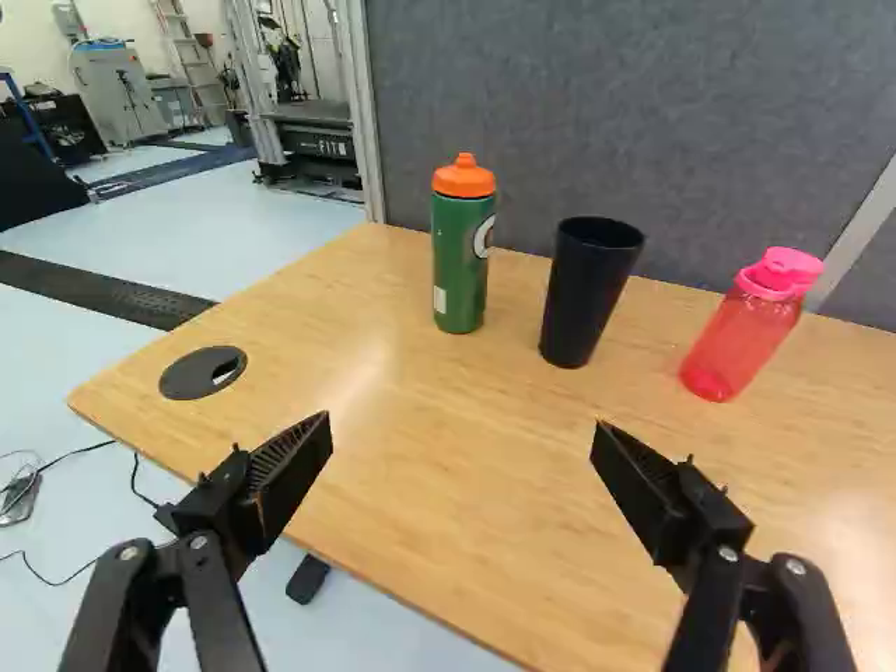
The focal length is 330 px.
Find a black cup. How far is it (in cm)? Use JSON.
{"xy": [598, 248], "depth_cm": 32.1}
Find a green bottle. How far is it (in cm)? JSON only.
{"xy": [462, 185], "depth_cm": 35.2}
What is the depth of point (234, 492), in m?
0.117
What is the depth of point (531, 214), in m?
0.667
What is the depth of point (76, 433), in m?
1.152
